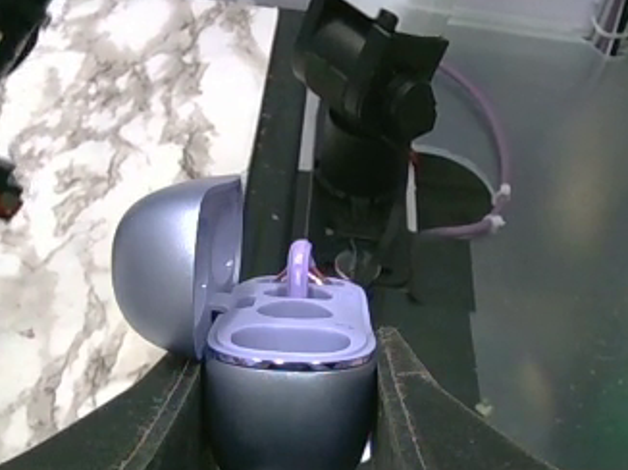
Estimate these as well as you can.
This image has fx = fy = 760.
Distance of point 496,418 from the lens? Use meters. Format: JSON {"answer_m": 0.432}
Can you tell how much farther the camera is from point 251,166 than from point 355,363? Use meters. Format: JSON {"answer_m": 0.458}
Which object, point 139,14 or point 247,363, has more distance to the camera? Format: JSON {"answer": "point 139,14"}
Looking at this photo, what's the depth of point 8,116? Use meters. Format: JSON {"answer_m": 0.570}
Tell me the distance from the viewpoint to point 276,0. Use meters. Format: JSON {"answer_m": 0.778}
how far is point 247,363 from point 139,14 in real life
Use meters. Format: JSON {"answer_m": 0.644}
